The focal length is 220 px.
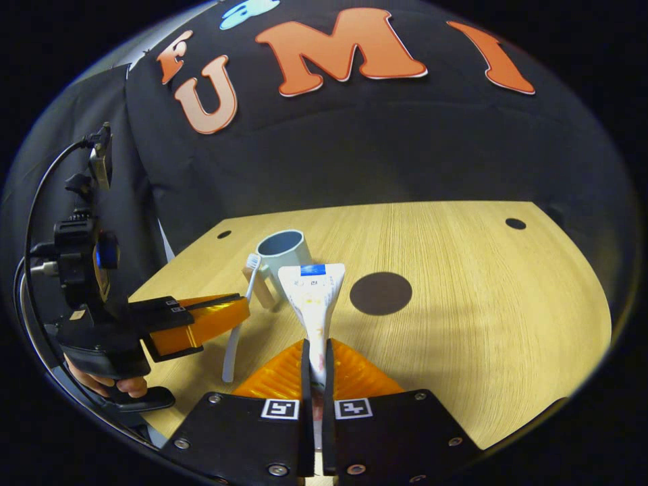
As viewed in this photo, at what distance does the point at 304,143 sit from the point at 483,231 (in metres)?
0.493

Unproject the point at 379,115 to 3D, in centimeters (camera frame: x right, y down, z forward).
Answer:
(12.8, -32.6, 39.0)

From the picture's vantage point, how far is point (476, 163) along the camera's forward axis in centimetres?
38.2

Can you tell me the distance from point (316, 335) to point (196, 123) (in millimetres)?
762

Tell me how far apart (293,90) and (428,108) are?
316 millimetres

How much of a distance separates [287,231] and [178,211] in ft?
2.287

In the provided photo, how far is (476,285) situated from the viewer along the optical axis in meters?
0.273

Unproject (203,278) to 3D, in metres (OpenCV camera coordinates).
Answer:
(-0.321, 0.106, 0.501)

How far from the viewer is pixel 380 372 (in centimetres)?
9.1

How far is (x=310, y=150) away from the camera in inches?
20.21

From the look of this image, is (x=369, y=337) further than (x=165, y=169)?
No

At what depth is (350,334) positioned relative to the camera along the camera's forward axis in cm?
27.2

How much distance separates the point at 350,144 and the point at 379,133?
7.9cm

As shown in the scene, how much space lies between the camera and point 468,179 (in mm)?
421

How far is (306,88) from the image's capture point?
38.2cm

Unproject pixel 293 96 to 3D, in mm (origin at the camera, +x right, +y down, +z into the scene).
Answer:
(-69, -409, 404)

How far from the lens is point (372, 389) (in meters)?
0.076

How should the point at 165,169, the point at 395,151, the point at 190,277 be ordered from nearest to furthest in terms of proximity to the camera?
the point at 395,151 < the point at 190,277 < the point at 165,169

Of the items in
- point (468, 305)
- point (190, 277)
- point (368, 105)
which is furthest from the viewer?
point (190, 277)

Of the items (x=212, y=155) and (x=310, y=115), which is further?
(x=212, y=155)

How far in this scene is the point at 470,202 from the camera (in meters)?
0.475

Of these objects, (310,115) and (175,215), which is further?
(175,215)

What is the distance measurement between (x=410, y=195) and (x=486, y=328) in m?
0.416
